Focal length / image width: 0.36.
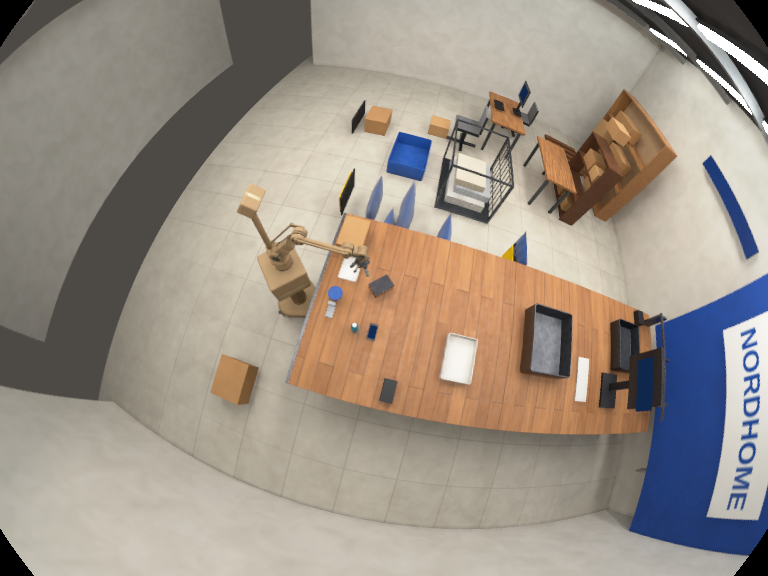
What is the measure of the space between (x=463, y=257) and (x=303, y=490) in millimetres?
3016

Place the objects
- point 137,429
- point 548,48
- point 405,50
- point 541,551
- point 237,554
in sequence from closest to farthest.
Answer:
1. point 237,554
2. point 541,551
3. point 137,429
4. point 548,48
5. point 405,50

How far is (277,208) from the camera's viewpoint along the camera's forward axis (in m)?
3.581

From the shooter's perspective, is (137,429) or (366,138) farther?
(366,138)

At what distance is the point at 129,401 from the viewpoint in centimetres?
234.5

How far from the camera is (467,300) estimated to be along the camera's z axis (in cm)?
232.1

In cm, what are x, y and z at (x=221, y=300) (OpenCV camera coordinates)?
(-205.3, 15.8, 303.1)

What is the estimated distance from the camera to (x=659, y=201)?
2.990 meters

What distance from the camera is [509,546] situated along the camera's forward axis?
1.787 metres

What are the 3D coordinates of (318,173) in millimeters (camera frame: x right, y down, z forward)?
(-1009, -1764, 3875)

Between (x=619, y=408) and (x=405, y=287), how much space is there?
2.832 m

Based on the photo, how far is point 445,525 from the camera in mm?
2311

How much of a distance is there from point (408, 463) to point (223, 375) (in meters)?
2.220

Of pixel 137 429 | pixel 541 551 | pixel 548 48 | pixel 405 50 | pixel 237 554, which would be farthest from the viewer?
pixel 405 50

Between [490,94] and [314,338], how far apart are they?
5471 millimetres

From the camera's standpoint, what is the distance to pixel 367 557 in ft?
4.996

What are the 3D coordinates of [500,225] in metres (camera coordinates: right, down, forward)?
(1.790, -0.960, 3.864)

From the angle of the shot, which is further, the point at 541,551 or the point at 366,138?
the point at 366,138

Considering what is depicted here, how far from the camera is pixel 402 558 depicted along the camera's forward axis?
1.577 metres

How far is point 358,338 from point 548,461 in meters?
3.110

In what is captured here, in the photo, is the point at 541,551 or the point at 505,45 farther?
the point at 505,45

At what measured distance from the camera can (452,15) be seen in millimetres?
3584

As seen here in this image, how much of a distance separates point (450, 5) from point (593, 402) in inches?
284.38
